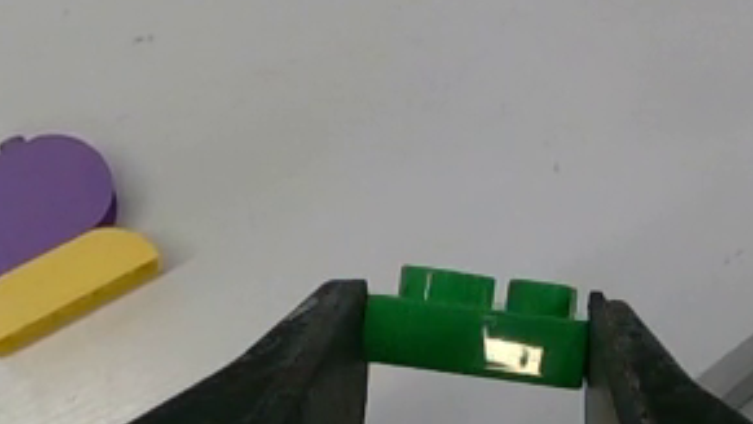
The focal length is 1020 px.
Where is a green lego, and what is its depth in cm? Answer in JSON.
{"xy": [443, 327], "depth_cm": 13.9}
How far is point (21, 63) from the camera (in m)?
0.384
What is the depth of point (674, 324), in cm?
44.4
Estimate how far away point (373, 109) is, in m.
0.424
